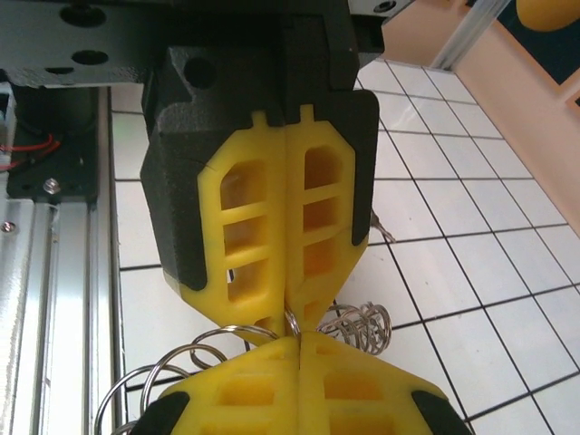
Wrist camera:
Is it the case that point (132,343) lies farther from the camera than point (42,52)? Yes
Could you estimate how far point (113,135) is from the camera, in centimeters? Maybe 38.9 centimeters.
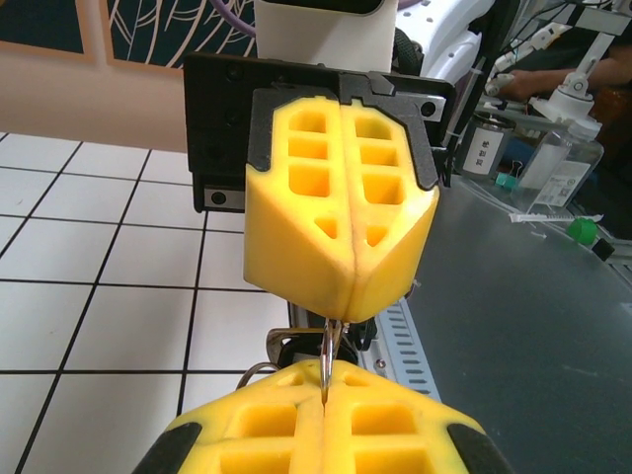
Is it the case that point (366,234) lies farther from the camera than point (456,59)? No
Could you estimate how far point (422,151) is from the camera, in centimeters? Maybe 10.8 centimeters.
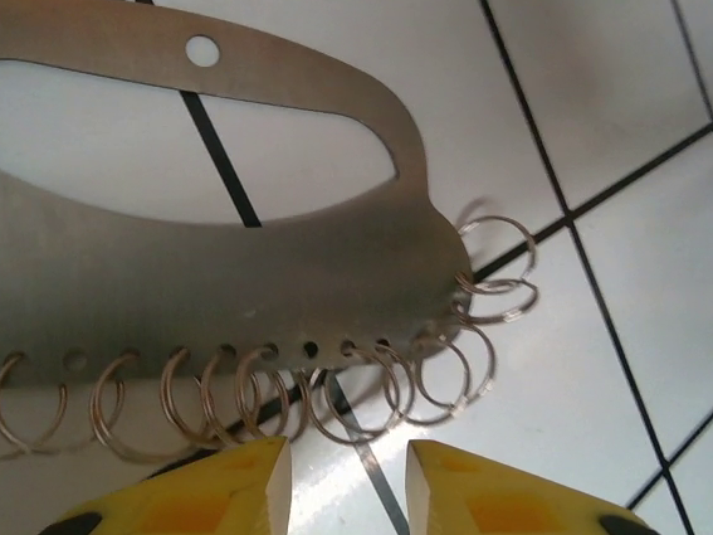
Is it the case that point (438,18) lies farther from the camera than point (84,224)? Yes
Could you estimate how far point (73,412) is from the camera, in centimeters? Maybe 9.9 centimeters.
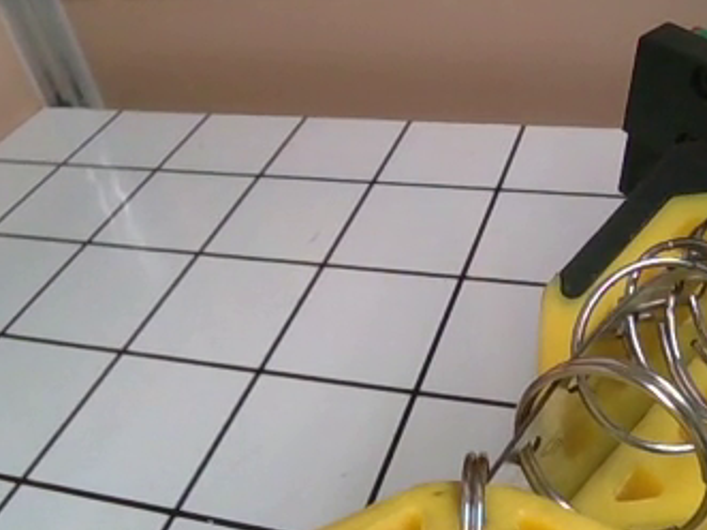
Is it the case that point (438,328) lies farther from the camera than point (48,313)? No
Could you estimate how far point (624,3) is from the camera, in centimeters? Maybe 65.0 centimeters.
